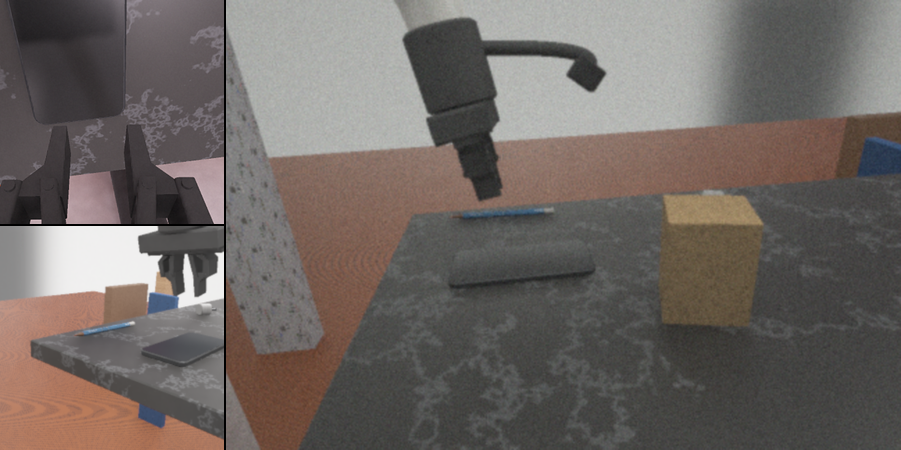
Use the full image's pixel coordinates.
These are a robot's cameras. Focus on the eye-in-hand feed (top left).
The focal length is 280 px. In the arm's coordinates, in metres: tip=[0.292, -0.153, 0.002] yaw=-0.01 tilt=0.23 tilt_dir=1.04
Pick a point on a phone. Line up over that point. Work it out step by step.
Phone: at (71, 57)
Going straight down, the gripper lands at: (82, 63)
Gap right in the picture ≈ -0.008 m
Gap up in the picture ≈ 0.005 m
Picture right, in the arm's axes = (cos(yaw), sin(yaw)) = (cos(-0.01), sin(-0.01)) = (1.000, -0.010)
Picture up, in the arm's axes = (-sin(yaw), cos(yaw)) = (0.010, 1.000)
Move = gap right * picture right + gap up * picture up = -0.008 * (1.000, -0.010) + 0.005 * (0.010, 1.000) = (-0.008, 0.005) m
Target = tip + move = (0.292, -0.153) + (-0.008, 0.005) = (0.284, -0.148) m
Distance to move = sqrt((-0.008)^2 + 0.005^2) = 0.009 m
Lined up before moving (within 0.02 m)? 0.009 < 0.02, so yes
